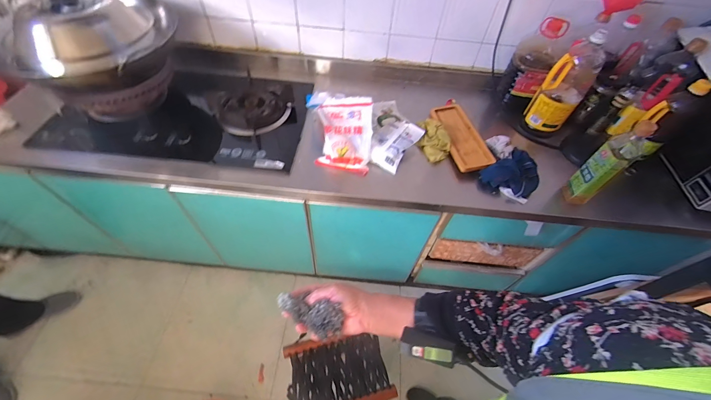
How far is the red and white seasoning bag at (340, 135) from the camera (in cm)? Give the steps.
Edges: (346, 97), (346, 171)
True span: about 20.7 cm
Span in the image = 171 - 97 = 74 px
Focal length: about 300 px
Depth = focal length * true span / span in the image = 300 * 20.7 / 74 = 83.9 cm
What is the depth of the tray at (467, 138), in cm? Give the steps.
Edges: (442, 106), (480, 169)
True span: about 23.2 cm
Span in the image = sqrt((480 - 442)^2 + (169 - 106)^2) = 74 px
Depth = focal length * true span / span in the image = 300 * 23.2 / 74 = 94.1 cm
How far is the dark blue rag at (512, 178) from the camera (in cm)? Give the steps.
Edges: (482, 189), (531, 156)
True span: about 16.5 cm
Span in the image = sqrt((531 - 482)^2 + (189 - 156)^2) = 59 px
Depth = focal length * true span / span in the image = 300 * 16.5 / 59 = 83.9 cm
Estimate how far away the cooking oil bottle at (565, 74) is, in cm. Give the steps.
Edges: (602, 28), (535, 131)
True span: about 37.7 cm
Span in the image = sqrt((602 - 535)^2 + (131 - 28)^2) = 123 px
Depth = focal length * true span / span in the image = 300 * 37.7 / 123 = 92.0 cm
